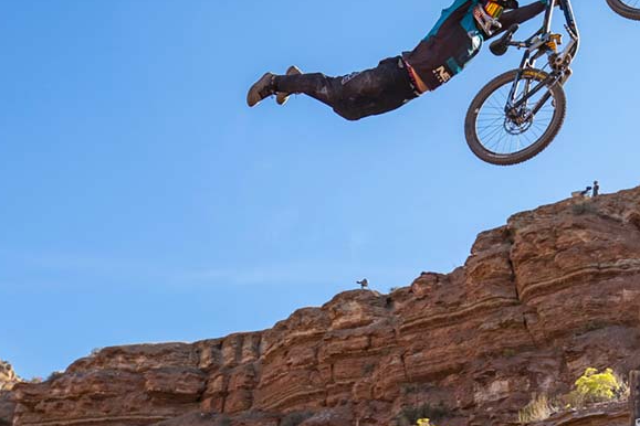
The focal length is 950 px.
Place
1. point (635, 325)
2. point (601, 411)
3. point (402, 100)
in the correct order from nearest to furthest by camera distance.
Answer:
1. point (402, 100)
2. point (601, 411)
3. point (635, 325)

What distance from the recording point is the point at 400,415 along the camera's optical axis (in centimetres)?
3312

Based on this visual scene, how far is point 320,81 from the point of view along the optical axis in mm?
10466

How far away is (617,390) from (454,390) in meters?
12.4

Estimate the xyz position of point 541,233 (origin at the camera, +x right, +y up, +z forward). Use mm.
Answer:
(8423, -771, 36821)

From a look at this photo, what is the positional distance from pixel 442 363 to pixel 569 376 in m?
5.67

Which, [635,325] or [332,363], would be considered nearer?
[635,325]

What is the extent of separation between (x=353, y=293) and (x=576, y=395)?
20085mm

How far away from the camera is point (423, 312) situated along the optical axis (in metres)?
37.8

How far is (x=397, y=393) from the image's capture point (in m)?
35.5

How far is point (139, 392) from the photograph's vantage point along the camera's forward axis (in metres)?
43.8

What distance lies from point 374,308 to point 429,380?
5693 mm

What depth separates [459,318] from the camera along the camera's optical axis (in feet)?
121

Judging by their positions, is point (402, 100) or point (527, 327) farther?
point (527, 327)

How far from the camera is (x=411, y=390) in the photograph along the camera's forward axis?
35293 mm

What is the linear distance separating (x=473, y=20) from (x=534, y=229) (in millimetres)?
28423

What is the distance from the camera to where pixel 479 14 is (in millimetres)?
9806

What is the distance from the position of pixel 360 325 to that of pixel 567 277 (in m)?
9.21

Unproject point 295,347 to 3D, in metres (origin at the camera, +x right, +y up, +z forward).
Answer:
(-1.07, -5.79, 41.32)

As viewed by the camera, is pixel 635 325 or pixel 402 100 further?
pixel 635 325

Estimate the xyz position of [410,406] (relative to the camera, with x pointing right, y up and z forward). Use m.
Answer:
(3.17, -6.82, 33.89)

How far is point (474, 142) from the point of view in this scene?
36.8 feet

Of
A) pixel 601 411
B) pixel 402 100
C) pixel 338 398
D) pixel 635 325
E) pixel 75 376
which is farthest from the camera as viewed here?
pixel 75 376
